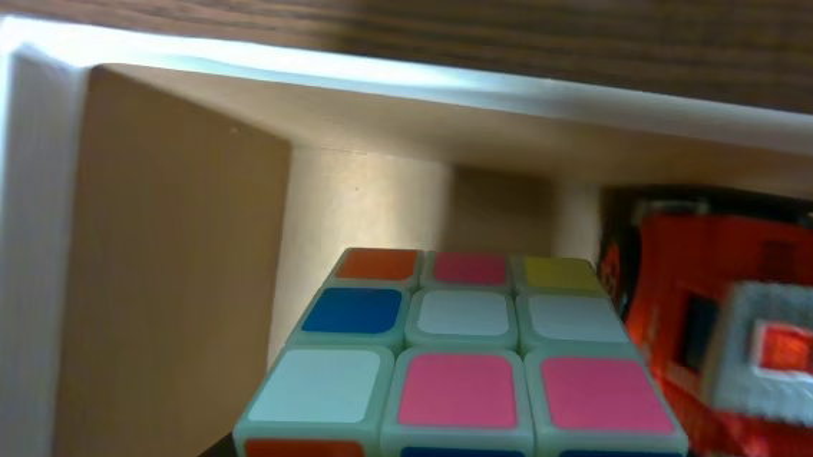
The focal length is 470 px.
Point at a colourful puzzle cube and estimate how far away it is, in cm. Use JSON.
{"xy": [610, 436], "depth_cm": 5.9}
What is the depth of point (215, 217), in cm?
12.7
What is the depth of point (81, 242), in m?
0.086
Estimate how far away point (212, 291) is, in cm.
13.3
